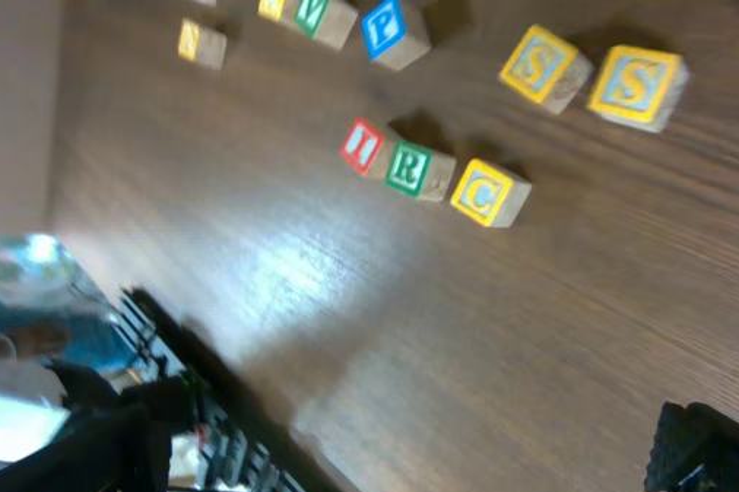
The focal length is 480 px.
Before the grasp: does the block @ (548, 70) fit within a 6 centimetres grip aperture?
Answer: yes
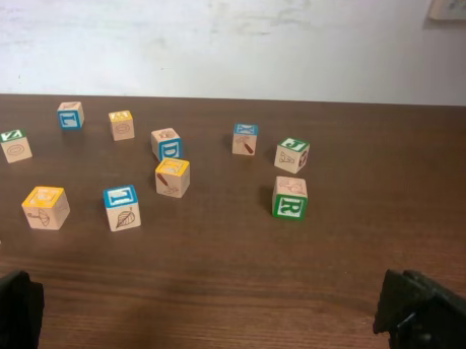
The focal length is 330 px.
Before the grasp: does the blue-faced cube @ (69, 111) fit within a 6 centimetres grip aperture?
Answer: yes
